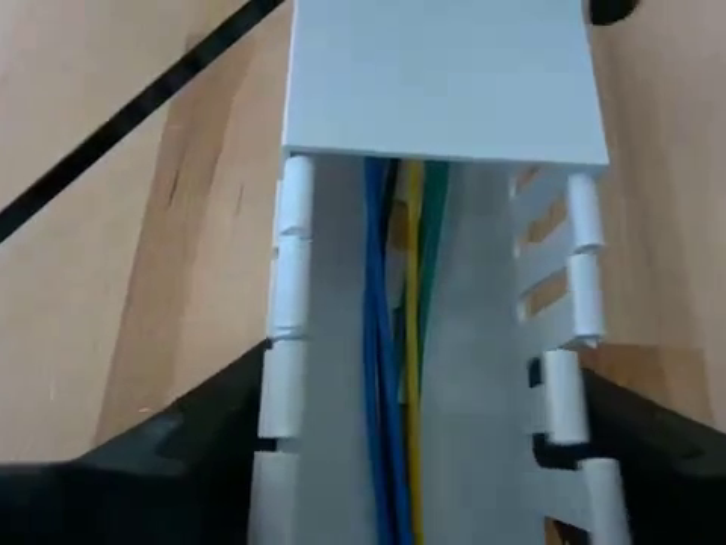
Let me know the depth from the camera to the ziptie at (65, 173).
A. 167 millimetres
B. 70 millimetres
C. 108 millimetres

C

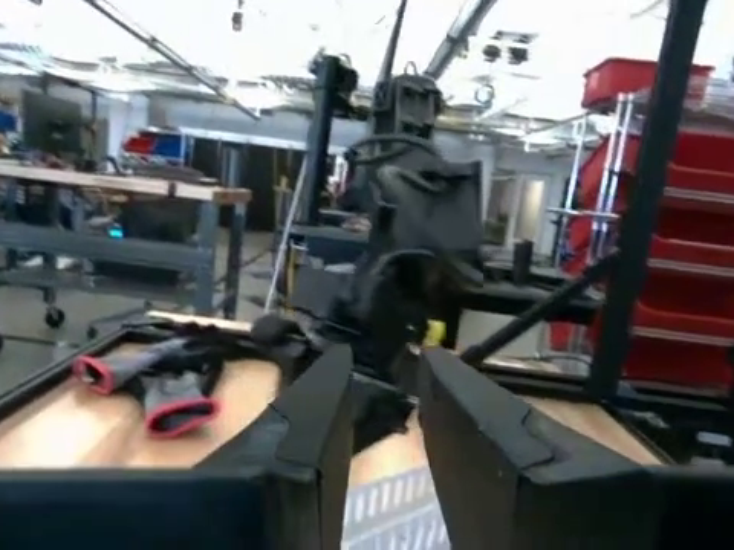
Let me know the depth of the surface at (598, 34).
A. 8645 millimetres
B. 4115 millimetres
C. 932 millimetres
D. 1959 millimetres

B

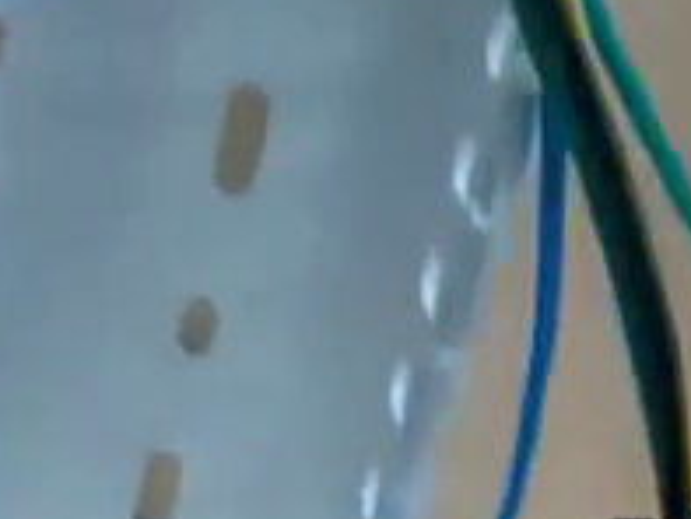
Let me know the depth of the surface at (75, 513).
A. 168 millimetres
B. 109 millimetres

A

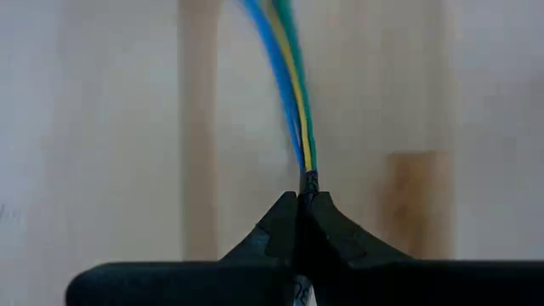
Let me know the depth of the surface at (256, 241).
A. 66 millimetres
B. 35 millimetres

A

